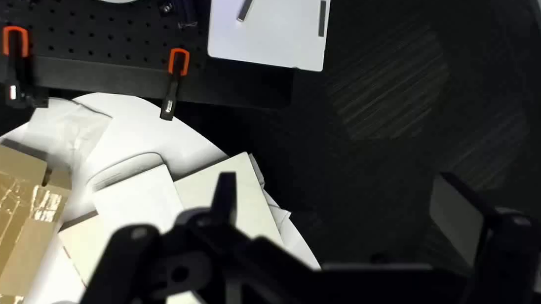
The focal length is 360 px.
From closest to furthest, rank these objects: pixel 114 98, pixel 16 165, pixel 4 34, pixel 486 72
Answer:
pixel 4 34, pixel 16 165, pixel 114 98, pixel 486 72

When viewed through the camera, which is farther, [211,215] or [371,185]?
[371,185]

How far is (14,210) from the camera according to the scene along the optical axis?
58.1 centimetres

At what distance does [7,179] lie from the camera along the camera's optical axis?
22.62 inches

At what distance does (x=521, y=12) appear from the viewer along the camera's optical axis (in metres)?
1.82

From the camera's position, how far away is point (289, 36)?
599mm

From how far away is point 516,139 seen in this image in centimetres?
192.6

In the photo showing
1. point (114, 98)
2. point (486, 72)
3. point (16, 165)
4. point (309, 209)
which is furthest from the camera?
point (486, 72)

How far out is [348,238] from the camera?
1.73 meters

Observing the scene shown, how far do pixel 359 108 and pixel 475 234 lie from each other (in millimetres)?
1562

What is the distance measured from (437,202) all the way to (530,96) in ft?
7.21

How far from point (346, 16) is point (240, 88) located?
1.14 m

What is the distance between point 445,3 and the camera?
1691 mm

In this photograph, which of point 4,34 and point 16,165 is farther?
point 16,165

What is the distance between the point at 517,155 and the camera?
1944 mm

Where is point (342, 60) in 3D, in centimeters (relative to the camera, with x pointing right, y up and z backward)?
(31.6, 39.9, -158.2)

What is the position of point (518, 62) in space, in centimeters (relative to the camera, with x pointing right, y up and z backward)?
(126.2, 45.7, -185.8)

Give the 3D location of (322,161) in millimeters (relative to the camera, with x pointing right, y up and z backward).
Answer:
(231, -41, -1632)

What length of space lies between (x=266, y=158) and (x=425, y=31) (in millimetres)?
948

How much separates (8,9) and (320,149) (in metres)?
1.28

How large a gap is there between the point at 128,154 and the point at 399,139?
1.37 m

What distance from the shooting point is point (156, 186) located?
2.195 feet

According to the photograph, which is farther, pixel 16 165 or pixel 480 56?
pixel 480 56
